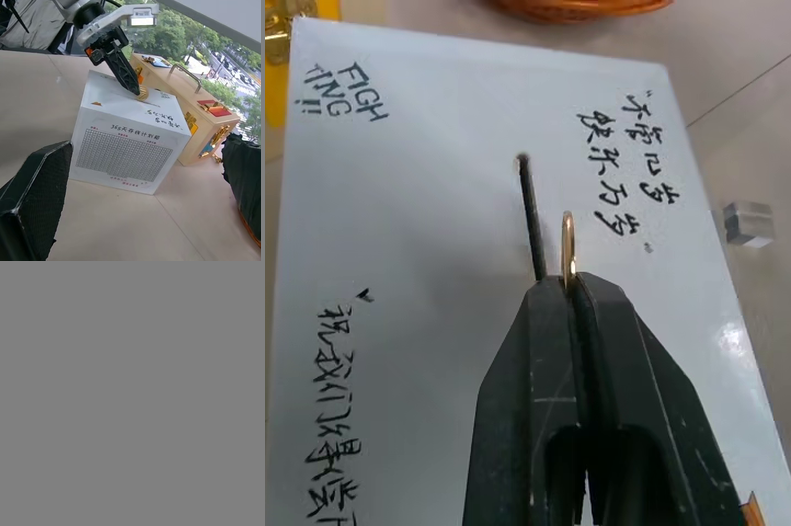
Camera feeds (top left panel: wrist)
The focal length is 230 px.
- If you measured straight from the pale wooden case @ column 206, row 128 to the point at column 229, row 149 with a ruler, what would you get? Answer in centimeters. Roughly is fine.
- approximately 35cm
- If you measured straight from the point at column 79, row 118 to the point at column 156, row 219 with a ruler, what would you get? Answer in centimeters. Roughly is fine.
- approximately 21cm
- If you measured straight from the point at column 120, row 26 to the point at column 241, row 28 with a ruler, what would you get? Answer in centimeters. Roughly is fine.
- approximately 37cm
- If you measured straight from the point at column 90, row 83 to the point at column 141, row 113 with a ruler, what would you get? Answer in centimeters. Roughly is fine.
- approximately 9cm
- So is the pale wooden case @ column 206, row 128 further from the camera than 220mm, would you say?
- yes
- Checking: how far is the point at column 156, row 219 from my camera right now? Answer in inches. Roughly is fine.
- approximately 15in
